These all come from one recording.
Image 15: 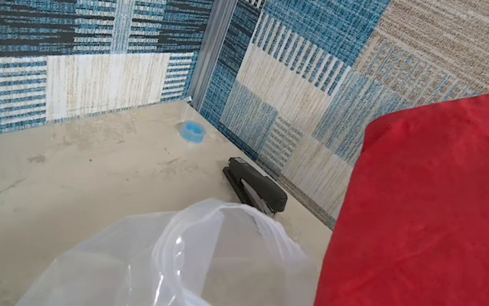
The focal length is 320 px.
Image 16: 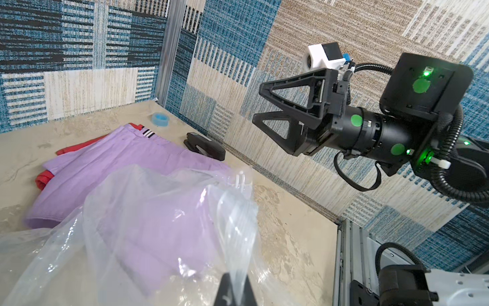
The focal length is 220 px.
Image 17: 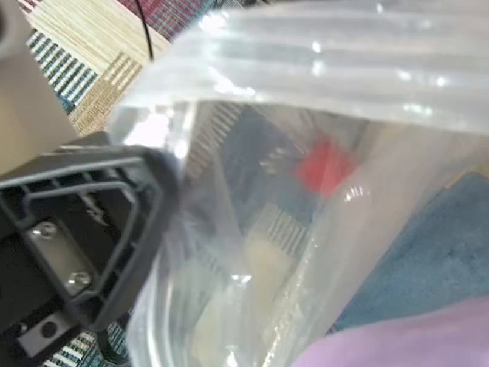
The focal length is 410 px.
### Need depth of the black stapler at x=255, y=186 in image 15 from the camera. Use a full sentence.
By my estimate, the black stapler at x=255, y=186 in image 15 is 567 mm from the camera.

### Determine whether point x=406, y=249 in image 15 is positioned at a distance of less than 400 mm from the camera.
Yes

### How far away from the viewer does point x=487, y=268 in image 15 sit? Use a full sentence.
Point x=487, y=268 in image 15 appears at a camera distance of 155 mm.

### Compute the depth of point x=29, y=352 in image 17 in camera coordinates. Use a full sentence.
The distance between the lens and point x=29, y=352 in image 17 is 178 mm.

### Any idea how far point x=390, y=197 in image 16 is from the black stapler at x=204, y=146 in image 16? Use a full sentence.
The black stapler at x=204, y=146 in image 16 lies at a distance from point x=390, y=197 in image 16 of about 519 mm.

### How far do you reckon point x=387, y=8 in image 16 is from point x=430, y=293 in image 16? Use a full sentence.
The straight-line distance between point x=387, y=8 in image 16 and point x=430, y=293 in image 16 is 505 mm.

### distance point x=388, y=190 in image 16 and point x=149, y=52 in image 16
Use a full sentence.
Point x=388, y=190 in image 16 and point x=149, y=52 in image 16 are 803 mm apart.

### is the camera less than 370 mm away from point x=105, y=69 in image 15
No

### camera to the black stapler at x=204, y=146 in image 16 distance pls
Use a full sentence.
Along the camera's viewing axis, the black stapler at x=204, y=146 in image 16 is 623 mm out.

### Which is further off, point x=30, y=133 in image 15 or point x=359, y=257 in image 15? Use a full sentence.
As for point x=30, y=133 in image 15 and point x=359, y=257 in image 15, the farther away is point x=30, y=133 in image 15.

